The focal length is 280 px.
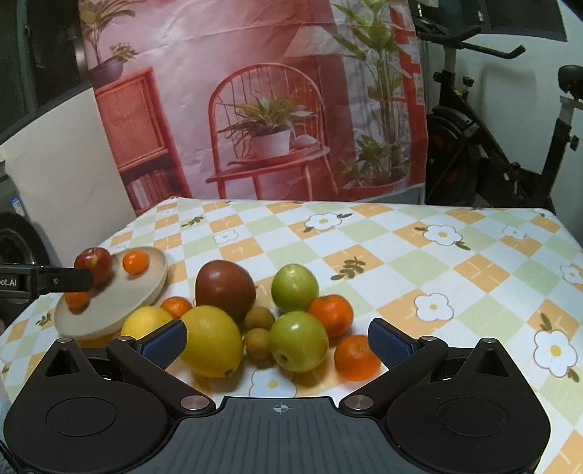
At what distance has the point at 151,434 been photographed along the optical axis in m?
0.038

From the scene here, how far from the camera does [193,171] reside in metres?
0.880

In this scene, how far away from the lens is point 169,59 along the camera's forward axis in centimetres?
69.0

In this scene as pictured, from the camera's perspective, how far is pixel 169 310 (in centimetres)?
25.8

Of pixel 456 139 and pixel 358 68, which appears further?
pixel 456 139

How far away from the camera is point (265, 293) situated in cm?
30.5

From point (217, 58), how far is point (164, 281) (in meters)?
0.764

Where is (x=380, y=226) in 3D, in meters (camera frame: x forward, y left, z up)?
(0.391, -0.130, 0.016)

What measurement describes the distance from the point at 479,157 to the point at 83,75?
1.857m

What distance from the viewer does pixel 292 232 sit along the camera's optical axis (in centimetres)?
42.0

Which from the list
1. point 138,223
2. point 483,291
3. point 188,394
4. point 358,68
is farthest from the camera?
point 358,68

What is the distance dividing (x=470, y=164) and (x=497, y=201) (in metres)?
0.203

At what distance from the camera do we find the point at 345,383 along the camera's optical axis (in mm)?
191

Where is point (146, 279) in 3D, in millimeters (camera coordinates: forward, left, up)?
(357, 208, -59)

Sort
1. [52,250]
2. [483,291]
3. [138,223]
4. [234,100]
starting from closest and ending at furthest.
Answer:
[483,291] → [138,223] → [234,100] → [52,250]

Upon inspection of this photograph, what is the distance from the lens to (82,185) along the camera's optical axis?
988mm

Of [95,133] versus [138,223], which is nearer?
[138,223]

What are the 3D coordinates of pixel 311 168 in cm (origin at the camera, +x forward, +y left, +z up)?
(102.2, -7.4, 25.7)

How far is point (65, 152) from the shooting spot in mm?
897

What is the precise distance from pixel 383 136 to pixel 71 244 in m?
1.525

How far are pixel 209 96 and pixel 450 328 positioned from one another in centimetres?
88.8

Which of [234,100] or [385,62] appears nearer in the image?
[234,100]

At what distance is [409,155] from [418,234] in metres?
0.933
